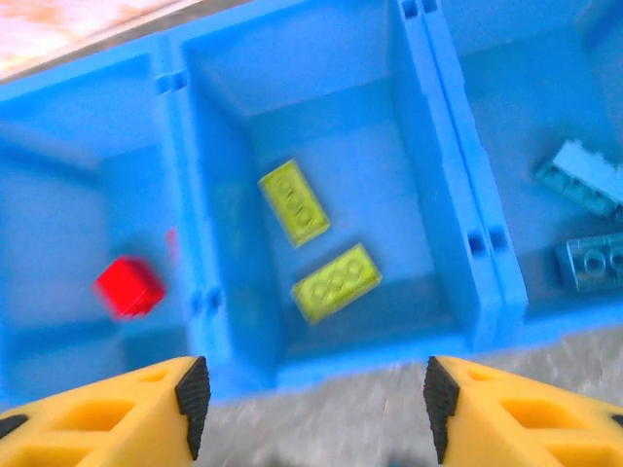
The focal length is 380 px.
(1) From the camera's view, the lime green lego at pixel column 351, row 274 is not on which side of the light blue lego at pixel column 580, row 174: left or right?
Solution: Right
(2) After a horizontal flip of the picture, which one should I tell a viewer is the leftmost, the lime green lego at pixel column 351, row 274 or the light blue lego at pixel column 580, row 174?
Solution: The light blue lego
